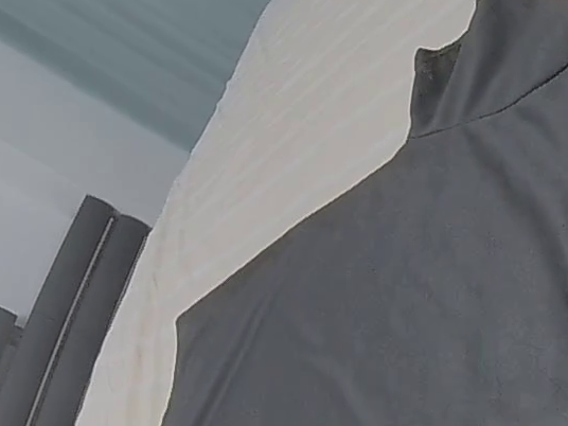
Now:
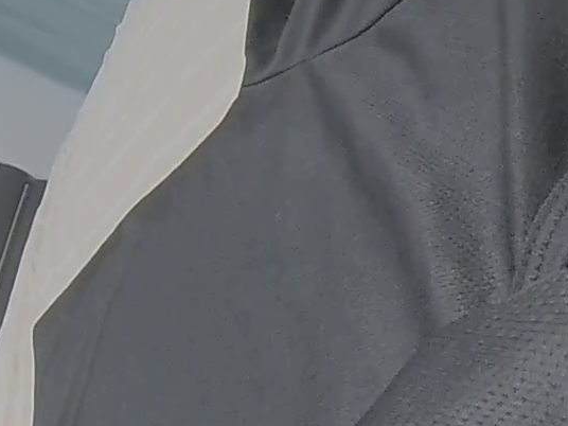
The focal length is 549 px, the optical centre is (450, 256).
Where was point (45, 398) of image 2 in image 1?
[189, 372]
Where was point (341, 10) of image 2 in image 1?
[487, 92]
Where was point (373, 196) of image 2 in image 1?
[521, 202]
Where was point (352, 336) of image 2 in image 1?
[510, 275]
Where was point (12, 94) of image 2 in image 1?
[105, 134]
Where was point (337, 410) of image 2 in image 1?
[501, 314]
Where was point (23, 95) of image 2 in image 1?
[115, 136]
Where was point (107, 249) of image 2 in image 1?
[268, 253]
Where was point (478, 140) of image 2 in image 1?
out of view
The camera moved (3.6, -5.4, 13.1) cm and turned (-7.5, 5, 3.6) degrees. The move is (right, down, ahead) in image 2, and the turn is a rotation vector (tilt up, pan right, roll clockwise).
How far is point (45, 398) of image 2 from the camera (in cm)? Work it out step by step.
Match in image 1: (189, 372)
Lens distortion: too large to triangulate
Depth by eye ≈ 41.7 cm
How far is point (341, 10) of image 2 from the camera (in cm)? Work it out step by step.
Match in image 1: (487, 92)
Lens distortion: too large to triangulate
Depth by eye ≈ 24.4 cm
